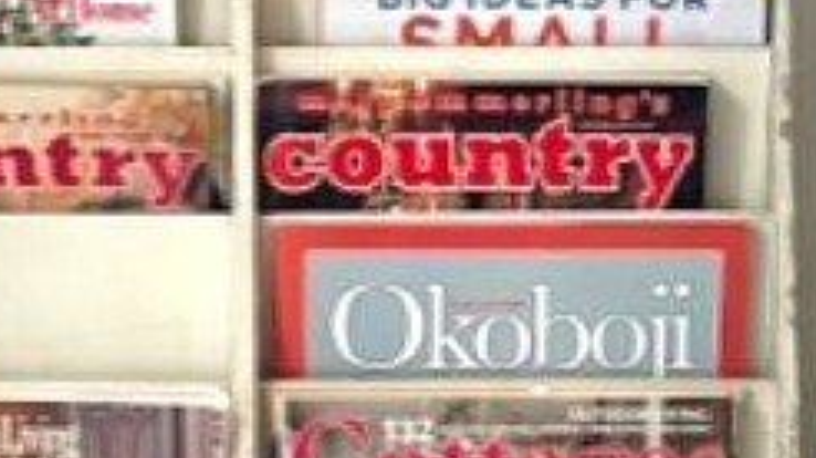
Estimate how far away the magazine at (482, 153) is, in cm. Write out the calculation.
Edges: (258, 145), (709, 145)
Real span ≈ 23.2 cm
Apparent span = 709 - 258 = 451 px
Focal length ≈ 2570 px
Depth = focal length * real span / apparent span = 2570 * 23.2 / 451 = 132.2 cm
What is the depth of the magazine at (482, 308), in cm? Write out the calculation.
Edges: (267, 296), (758, 296)
Real span ≈ 25.2 cm
Apparent span = 758 - 267 = 491 px
Depth = focal length * real span / apparent span = 2570 * 25.2 / 491 = 131.9 cm
